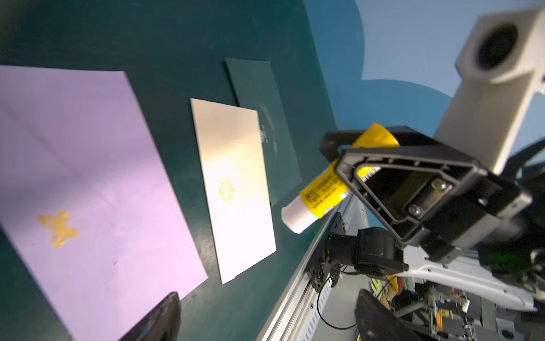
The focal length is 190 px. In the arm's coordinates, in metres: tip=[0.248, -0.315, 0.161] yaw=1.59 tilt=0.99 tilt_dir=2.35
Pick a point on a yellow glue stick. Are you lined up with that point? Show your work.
Yellow glue stick: at (326, 191)
Where the gripper would land if lowered vertically: (161, 250)
Gap right in the picture ≈ 0.063 m
Gap up in the picture ≈ 0.051 m
Picture right, in the arm's axes = (cos(yaw), sin(yaw)) = (cos(1.59), sin(1.59)) = (-0.019, 1.000)
Picture up, in the arm's axes = (-sin(yaw), cos(yaw)) = (-1.000, -0.019)
Move = gap right · picture right + gap up · picture up = 0.063 · (-0.019, 1.000) + 0.051 · (-1.000, -0.019) = (-0.052, 0.062) m
New position = tip + move = (0.248, -0.315) + (-0.052, 0.062) = (0.196, -0.253) m
Length of the move = √((-0.052)² + 0.062²) = 0.081 m
Lined up (within 0.02 m)? 0.081 ≥ 0.02, so no
